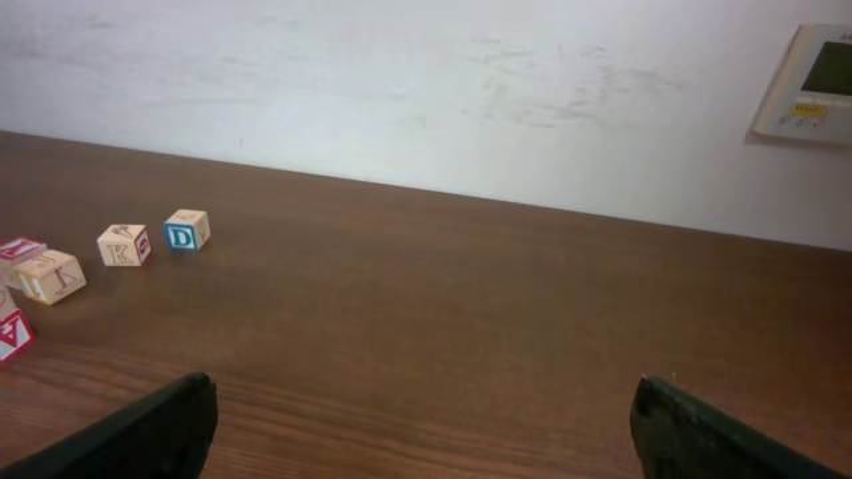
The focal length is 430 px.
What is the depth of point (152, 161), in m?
0.63
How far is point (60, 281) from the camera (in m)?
0.35
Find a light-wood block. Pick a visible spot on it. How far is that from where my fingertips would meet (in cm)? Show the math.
Where the fingertips would meet: at (421, 397), depth: about 9.5 cm
Light-wood block: at (48, 274), depth: about 34.0 cm
Ahead = object depth - fingertip depth = 34.0 - 9.5 = 24.5 cm
Right of the fingertips: about -29.7 cm
Down from the fingertips: about -0.6 cm
Total distance = sqrt(ahead^2 + right^2 + down^2) = sqrt(24.5^2 + (-29.7)^2 + (-0.6)^2) = 38.5 cm
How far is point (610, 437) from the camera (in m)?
0.29
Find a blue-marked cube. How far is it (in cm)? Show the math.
Pixel: (188, 225)
Edges: (187, 210), (187, 249)
Size in the image = 249 - 210 = 39 px
Actual size: about 3.9 cm
Depth = focal length * actual size / size in the image = 430 * 3.9 / 39 = 43.0 cm
